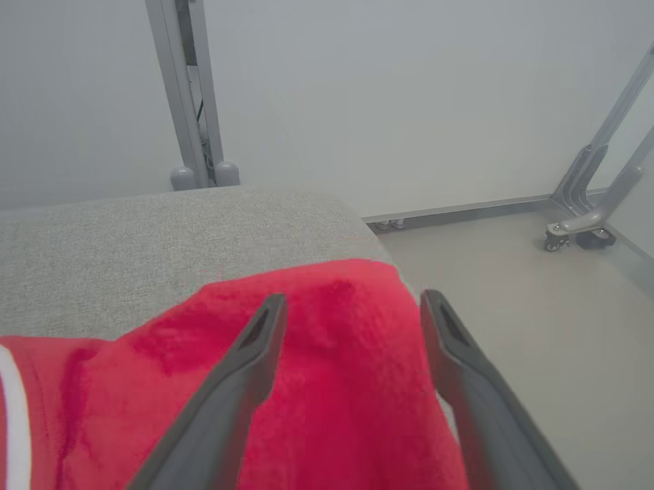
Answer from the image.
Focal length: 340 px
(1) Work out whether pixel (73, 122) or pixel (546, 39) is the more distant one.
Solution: Pixel (546, 39) is more distant.
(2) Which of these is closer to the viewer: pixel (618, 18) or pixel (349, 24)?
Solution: Pixel (349, 24) is closer.
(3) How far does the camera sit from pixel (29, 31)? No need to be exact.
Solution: Close to 16 inches.
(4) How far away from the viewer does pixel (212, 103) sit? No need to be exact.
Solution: I'd say 21 inches.
